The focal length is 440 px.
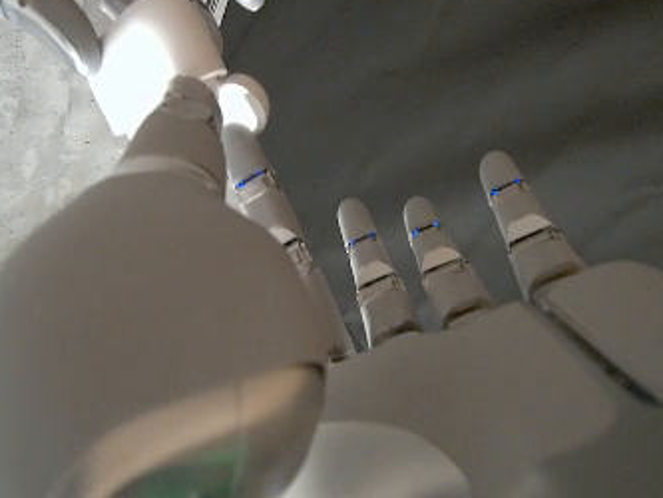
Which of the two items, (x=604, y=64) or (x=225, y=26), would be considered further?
(x=225, y=26)

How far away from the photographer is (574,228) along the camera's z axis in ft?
1.523

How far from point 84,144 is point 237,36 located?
0.399 meters

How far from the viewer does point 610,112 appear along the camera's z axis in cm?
41.3

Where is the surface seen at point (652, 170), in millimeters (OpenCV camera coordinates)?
(303, -69, 402)

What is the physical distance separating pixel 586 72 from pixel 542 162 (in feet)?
0.298

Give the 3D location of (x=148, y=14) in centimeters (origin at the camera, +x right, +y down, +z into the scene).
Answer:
(-6.2, -7.3, 15.0)

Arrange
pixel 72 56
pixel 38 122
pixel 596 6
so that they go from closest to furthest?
pixel 72 56
pixel 596 6
pixel 38 122

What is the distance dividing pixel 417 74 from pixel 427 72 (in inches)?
0.56

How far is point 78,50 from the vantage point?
156 millimetres

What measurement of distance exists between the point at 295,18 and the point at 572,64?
0.411 m

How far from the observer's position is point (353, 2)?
0.586 metres

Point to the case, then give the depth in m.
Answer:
(156, 44), 0.150 m

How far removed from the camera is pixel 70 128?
2.872 ft

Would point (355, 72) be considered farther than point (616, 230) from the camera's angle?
Yes

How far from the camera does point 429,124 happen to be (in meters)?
0.552

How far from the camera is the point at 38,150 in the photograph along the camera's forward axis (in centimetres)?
87.2

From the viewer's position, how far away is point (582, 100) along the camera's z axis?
42.7 cm
